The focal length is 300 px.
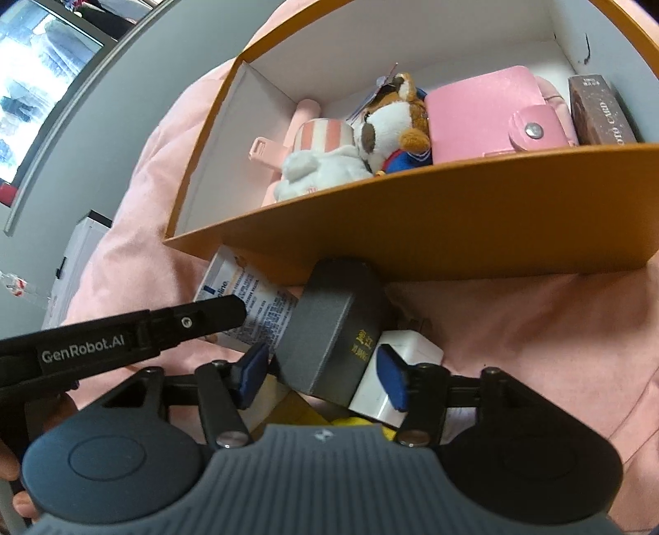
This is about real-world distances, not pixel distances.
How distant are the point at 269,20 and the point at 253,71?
0.496 meters

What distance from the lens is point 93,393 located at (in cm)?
20.0

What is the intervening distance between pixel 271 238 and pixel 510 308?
0.141 metres

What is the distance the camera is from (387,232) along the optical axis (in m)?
0.130

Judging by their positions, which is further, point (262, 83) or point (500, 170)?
point (262, 83)

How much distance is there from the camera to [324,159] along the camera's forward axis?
195 mm

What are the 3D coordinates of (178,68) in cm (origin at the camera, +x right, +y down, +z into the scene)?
(-70.5, -101.7, 112.5)

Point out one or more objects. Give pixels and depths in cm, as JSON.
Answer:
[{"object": "white charger", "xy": [371, 393], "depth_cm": 13.9}, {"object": "grey case", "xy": [330, 342], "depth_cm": 13.4}]

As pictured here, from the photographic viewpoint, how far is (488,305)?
0.166 meters

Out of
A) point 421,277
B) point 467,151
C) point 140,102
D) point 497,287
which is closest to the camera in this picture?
point 467,151

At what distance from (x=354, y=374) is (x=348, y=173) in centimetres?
12.1

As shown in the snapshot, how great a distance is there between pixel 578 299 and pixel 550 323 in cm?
2.2

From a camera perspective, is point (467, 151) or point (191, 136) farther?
point (191, 136)

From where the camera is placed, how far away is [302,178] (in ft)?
0.636

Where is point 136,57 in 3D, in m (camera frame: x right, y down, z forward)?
(-0.868, -1.019, 0.956)

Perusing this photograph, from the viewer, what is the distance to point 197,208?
22.4cm

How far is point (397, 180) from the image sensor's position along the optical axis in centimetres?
9.1

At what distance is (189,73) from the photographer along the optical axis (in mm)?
1171
